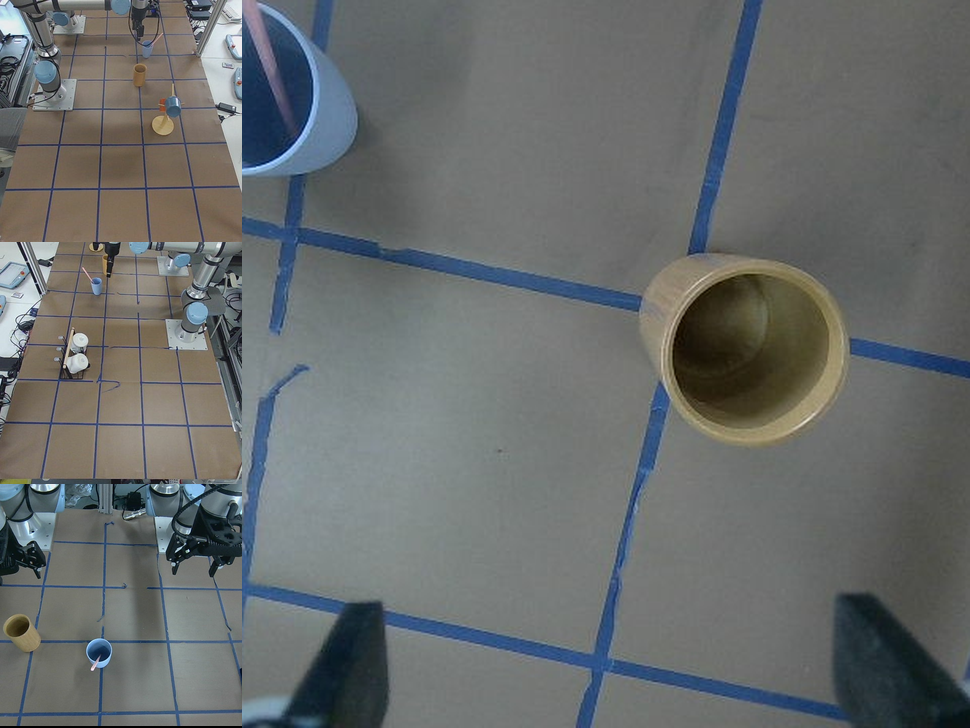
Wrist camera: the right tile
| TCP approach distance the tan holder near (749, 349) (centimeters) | 27.5 |
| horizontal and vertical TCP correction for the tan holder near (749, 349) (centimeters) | right 10.3, up 2.7 |
